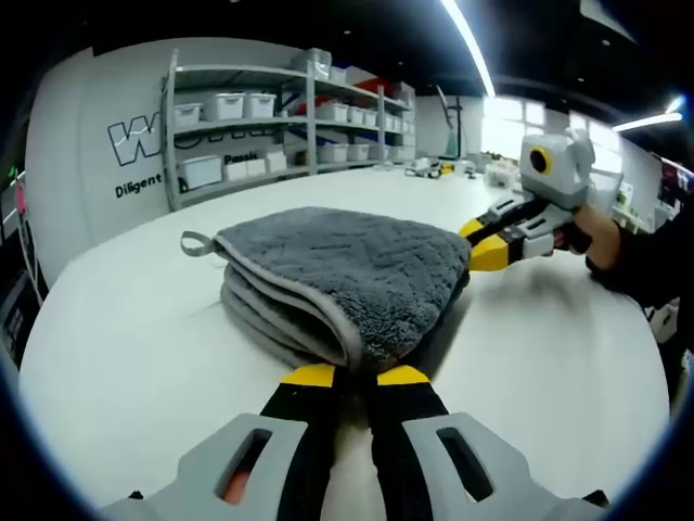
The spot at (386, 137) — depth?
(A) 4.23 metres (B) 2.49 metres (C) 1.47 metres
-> A
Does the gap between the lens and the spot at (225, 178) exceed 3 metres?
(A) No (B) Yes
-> A
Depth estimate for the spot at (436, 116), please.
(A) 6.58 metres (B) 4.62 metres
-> B
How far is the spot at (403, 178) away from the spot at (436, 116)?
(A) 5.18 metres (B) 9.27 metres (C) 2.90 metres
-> A
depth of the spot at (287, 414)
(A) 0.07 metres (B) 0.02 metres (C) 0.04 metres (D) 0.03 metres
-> A
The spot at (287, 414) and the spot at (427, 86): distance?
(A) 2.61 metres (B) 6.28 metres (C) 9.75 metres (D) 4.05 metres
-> B
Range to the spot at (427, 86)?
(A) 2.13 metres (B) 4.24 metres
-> B
